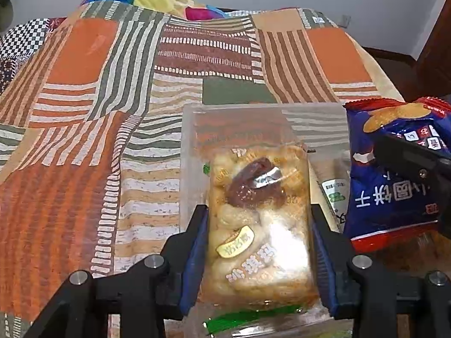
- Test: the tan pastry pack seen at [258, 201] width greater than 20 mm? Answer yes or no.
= yes
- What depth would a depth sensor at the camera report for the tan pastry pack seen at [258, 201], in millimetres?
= 108
